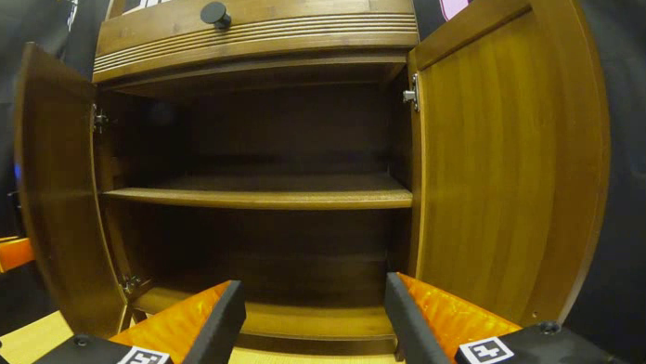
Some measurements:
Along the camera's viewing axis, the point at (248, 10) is 37.6 cm out.
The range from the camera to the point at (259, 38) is 38.1 cm.
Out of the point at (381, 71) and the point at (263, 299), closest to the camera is the point at (381, 71).
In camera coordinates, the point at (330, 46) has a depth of 37.7 cm.
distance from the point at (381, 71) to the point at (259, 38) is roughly 21.4 cm
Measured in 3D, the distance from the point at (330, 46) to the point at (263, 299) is 60.1 cm.
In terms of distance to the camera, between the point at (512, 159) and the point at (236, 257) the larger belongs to the point at (236, 257).
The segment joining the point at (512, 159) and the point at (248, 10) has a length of 42.4 cm.
